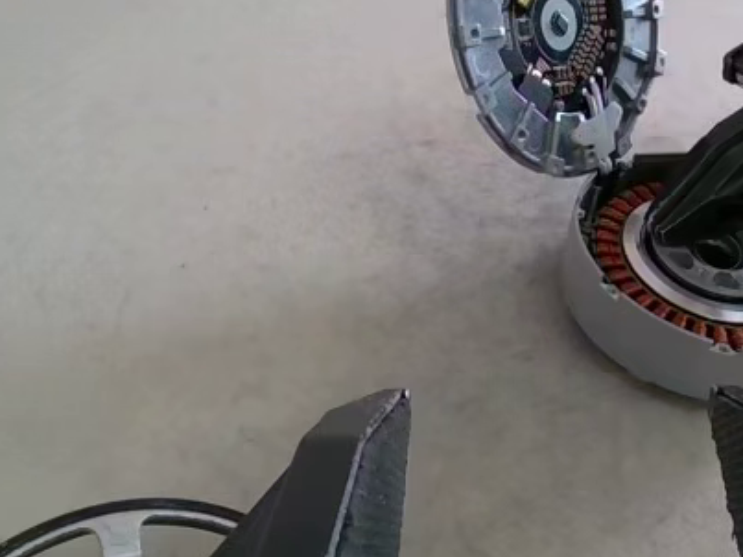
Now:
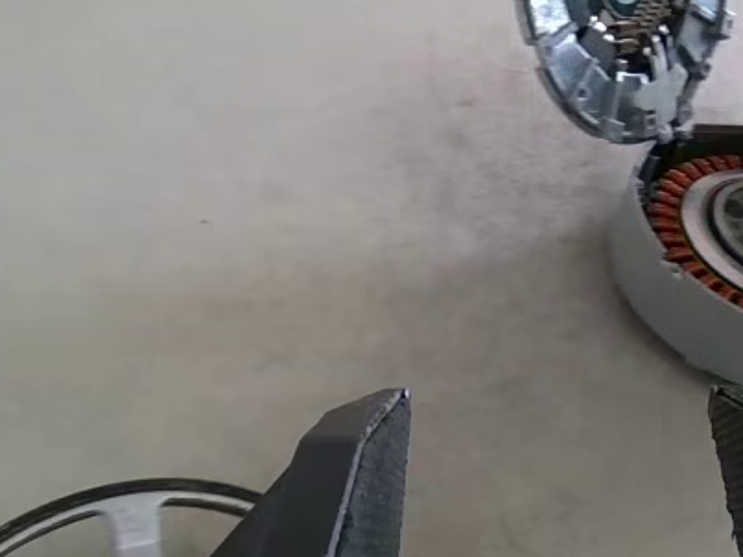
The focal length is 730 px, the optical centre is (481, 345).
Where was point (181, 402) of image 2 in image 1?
[163, 432]
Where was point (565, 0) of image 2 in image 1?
[500, 52]
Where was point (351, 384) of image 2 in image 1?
[319, 409]
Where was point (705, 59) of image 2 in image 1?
[640, 95]
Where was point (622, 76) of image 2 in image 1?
[560, 116]
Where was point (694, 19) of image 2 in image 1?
[627, 59]
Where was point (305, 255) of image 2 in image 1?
[276, 292]
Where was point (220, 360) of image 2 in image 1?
[198, 392]
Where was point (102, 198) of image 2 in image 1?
[87, 247]
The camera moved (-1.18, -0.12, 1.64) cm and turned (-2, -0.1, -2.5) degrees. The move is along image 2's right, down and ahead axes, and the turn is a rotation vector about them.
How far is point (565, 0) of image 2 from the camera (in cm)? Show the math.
Same point in image 1: (500, 52)
Lens distortion: small
Corrected for the turn = (500, 52) rotated by (2, 0.1, 2.5) degrees = (515, 23)
Shift in x = 515 - 565 = -50 px
Pixels from centre = 515 - 481 = 34 px
Depth = (focal length · move right - pixels from centre · move ahead) / shift = (730 · (-1.18) - 34 · 1.64) / (-50) = (-861.4 - 55.76) / (-50) = -917.16 / (-50) = 18.3 cm
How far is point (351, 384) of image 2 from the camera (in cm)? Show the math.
Same point in image 1: (319, 409)
Lens distortion: small
Corrected for the turn = (319, 409) rotated by (2, 0.1, 2.5) degrees = (319, 376)
Shift in x = 319 - 351 = -32 px
Pixels from centre = 319 - 481 = -162 px
Depth = (focal length · move right - pixels from centre · move ahead) / shift = (730 · (-1.18) - (-162) · 1.64) / (-32) = (-861.4 - (-265.68)) / (-32) = -595.72 / (-32) = 18.6 cm
